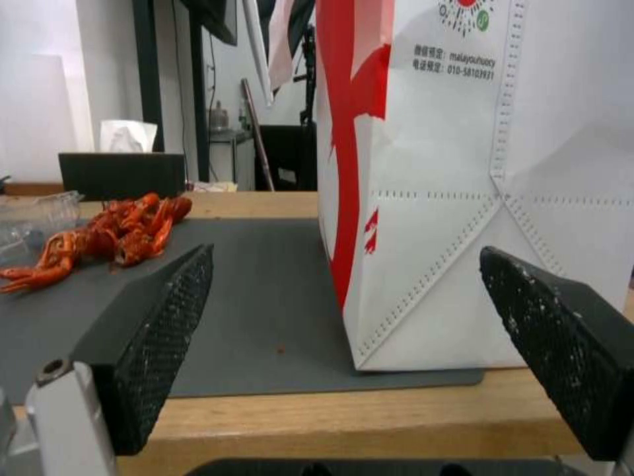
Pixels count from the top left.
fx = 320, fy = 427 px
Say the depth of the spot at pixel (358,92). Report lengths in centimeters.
20.5
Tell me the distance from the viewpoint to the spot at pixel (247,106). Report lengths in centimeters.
256.3
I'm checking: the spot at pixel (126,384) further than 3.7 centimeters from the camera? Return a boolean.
True
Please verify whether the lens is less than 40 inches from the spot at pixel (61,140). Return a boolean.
True
